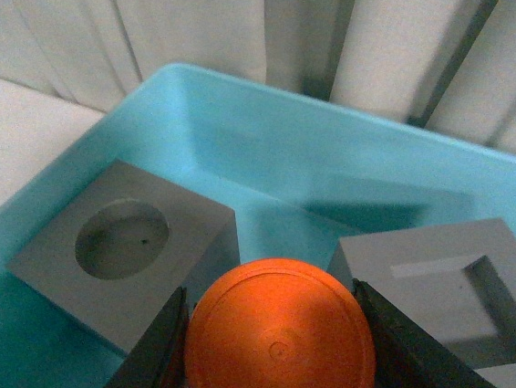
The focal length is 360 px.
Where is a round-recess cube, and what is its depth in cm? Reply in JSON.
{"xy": [120, 248], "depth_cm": 19.7}
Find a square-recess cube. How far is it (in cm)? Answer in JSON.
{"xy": [445, 281], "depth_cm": 17.0}
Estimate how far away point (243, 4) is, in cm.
21.4
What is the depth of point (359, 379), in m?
0.079
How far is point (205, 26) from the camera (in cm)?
23.5
